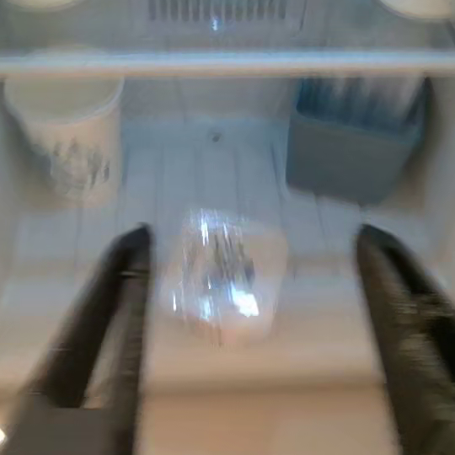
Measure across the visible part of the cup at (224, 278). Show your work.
True size: about 5.9 cm
Edges: (177, 267), (279, 292)
Size in the image = sqrt((279 - 177)^2 + (292 - 267)^2) = 105 px
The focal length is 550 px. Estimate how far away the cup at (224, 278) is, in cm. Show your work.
Depth = focal length * true size / size in the image = 550 * 5.9 / 105 = 30.9 cm
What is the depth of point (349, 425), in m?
0.372
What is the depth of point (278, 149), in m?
0.435
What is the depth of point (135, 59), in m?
0.260
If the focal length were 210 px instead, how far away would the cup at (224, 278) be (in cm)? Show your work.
Depth = focal length * true size / size in the image = 210 * 5.9 / 105 = 11.8 cm
